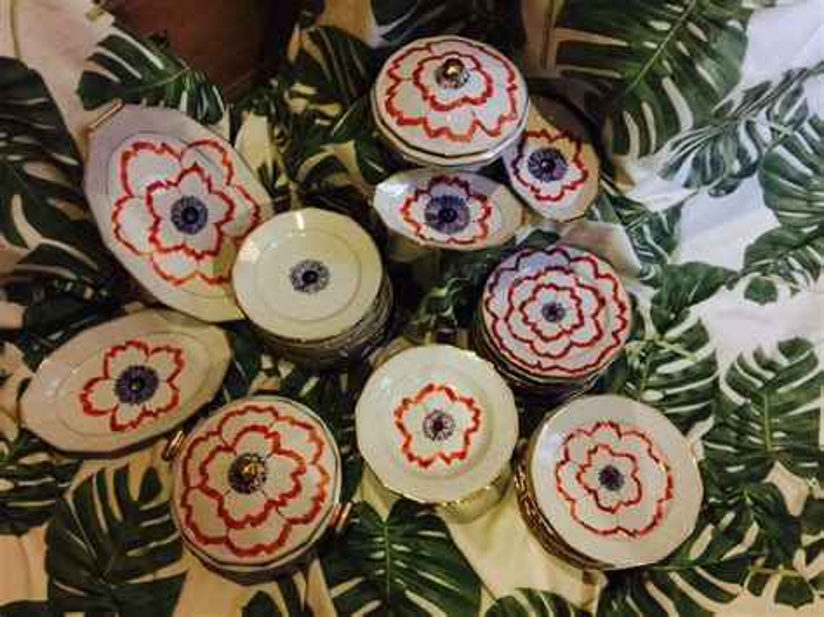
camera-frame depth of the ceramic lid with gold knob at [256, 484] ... 4.9 feet
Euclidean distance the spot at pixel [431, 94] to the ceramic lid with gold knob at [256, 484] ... 1.8 feet
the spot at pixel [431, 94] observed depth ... 4.7 feet
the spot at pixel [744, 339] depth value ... 5.4 feet
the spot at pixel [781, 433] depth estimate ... 5.2 feet
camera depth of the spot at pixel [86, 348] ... 5.3 feet
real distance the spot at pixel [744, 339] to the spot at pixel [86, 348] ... 3.1 feet
